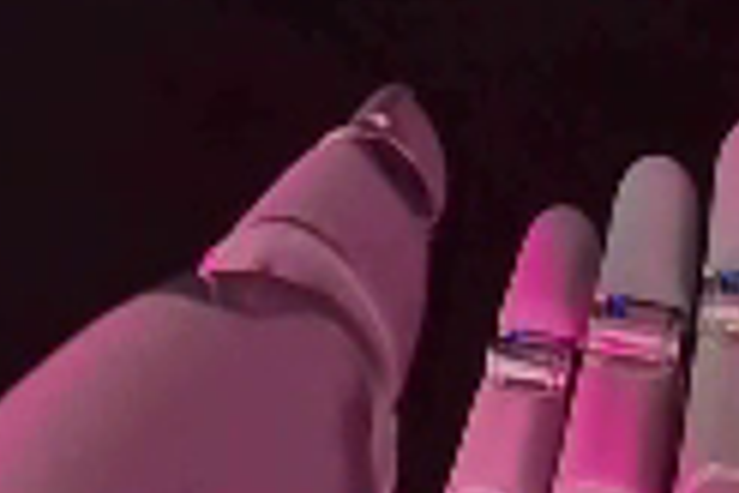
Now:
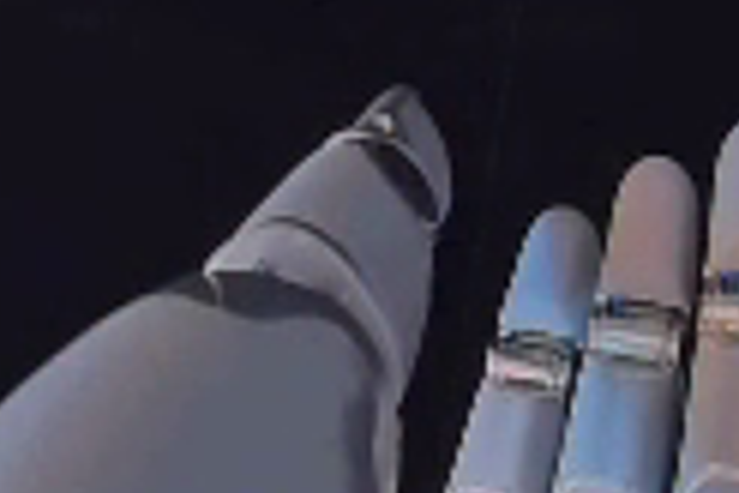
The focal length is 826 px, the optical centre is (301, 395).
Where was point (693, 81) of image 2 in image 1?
[686, 73]
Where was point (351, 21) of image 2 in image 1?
out of view
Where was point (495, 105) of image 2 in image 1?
[490, 85]
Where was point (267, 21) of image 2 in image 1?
out of view
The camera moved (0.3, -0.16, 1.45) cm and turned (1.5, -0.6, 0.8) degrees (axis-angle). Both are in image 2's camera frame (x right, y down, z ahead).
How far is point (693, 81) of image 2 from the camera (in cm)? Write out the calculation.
In image 1: (686, 73)
Lens distortion: too large to triangulate
Depth by eye ≈ 61.8 cm
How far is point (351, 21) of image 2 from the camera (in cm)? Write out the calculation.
In image 1: out of view, so can't triangulate
Depth by eye ≈ 73.1 cm
